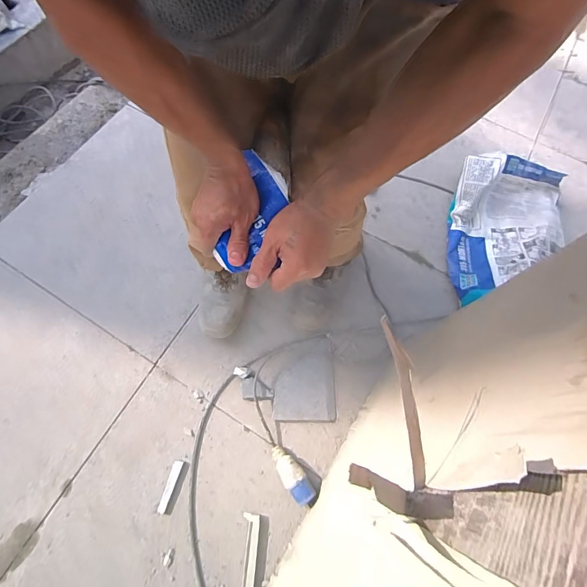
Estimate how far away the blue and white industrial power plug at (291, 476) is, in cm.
80.5
